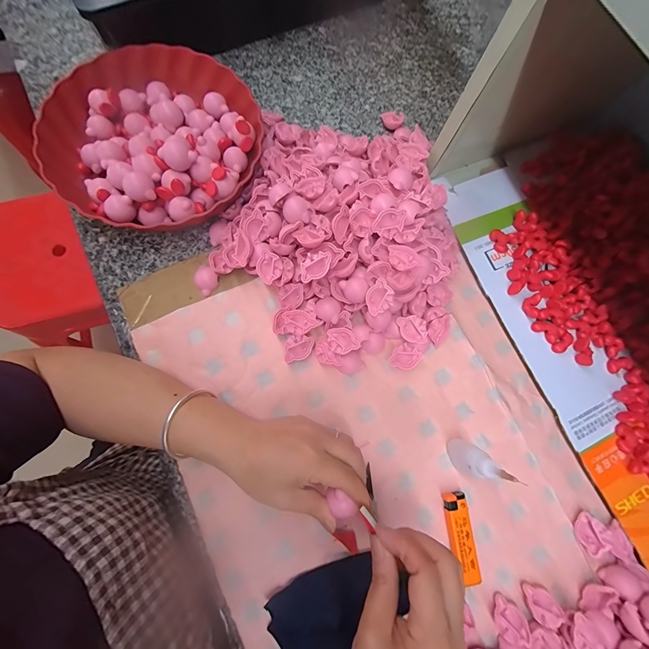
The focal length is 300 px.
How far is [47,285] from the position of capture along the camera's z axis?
1.964 ft

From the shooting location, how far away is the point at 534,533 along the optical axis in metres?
0.32

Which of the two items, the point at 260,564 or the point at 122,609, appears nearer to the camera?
the point at 122,609

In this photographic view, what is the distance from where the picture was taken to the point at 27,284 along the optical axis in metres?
0.58

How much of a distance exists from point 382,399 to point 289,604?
0.21 metres

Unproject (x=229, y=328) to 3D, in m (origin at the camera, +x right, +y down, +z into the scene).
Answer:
(-0.106, 0.004, 0.338)

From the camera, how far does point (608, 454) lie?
32.7 cm

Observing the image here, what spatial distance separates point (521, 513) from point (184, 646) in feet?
1.07

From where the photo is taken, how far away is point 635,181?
0.39 metres

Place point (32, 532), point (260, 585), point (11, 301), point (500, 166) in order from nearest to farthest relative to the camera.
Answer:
point (32, 532), point (260, 585), point (500, 166), point (11, 301)

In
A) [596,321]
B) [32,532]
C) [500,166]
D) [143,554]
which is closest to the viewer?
[32,532]

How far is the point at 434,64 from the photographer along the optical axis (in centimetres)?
44.9

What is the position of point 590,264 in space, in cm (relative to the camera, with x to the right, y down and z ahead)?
(31.2, -7.0, 35.3)

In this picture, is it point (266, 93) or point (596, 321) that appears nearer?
point (596, 321)

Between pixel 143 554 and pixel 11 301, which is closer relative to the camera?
pixel 143 554

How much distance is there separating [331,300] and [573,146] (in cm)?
39.4

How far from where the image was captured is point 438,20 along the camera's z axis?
0.47 meters

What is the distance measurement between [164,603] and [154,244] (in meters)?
0.34

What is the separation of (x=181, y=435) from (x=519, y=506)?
0.35m

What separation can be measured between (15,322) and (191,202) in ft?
1.70

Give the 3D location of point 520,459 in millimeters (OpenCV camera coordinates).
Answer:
(214, 148, 330)

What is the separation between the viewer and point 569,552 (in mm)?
314

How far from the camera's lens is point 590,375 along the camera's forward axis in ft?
1.14
